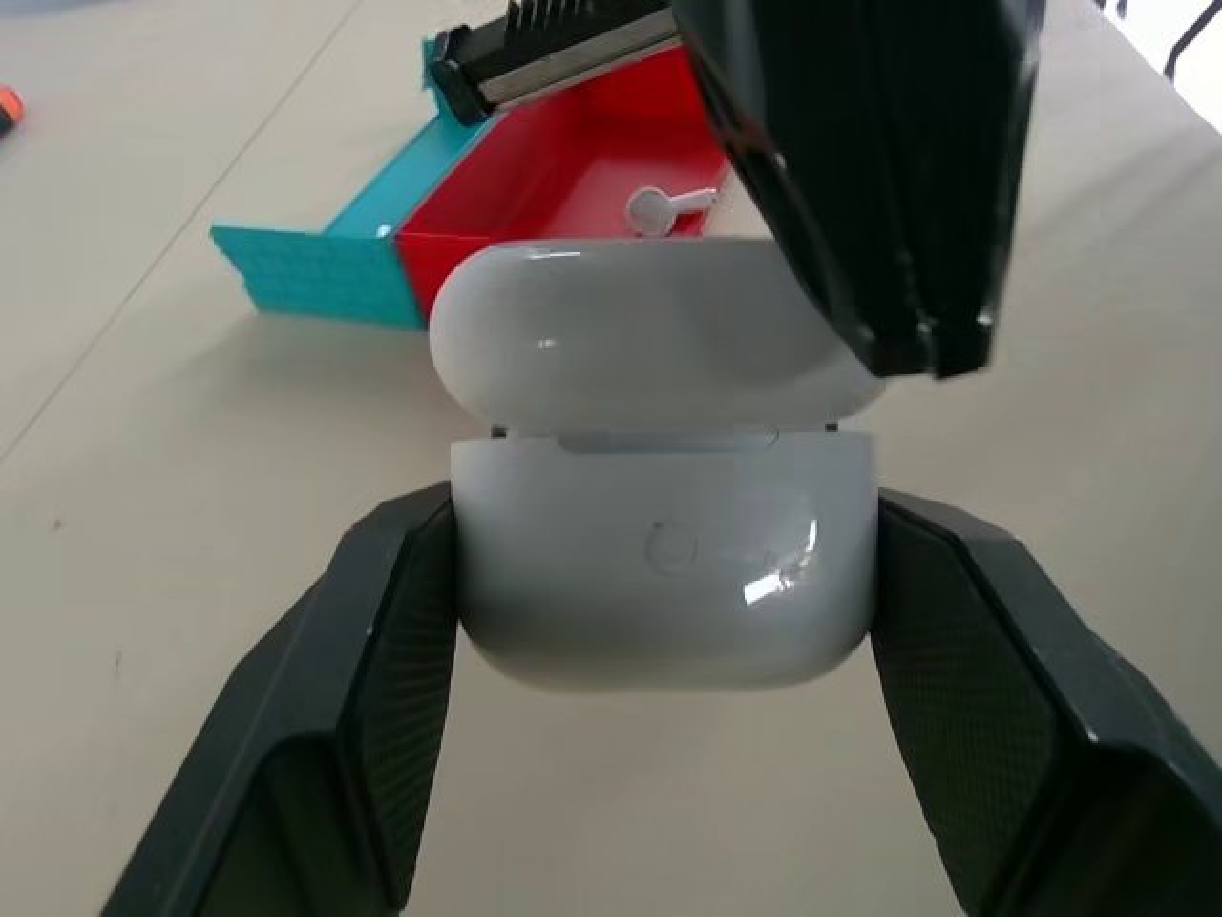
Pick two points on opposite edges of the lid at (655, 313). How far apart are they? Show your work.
Actual size ≈ 2.1 cm
Edge pixels: (654, 239), (658, 432)
Apparent size = √((658 − 654)² + (432 − 239)²) = 193 px
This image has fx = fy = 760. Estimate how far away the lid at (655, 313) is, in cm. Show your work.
Depth = focal length × actual size ÷ apparent size = 760 × 2.1 ÷ 193 = 8.3 cm
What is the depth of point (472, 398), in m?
0.085
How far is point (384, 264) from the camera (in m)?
0.305
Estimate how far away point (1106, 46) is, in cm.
44.4
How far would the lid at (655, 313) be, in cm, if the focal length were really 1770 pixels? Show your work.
Depth = focal length × actual size ÷ apparent size = 1770 × 2.1 ÷ 193 = 19.3 cm
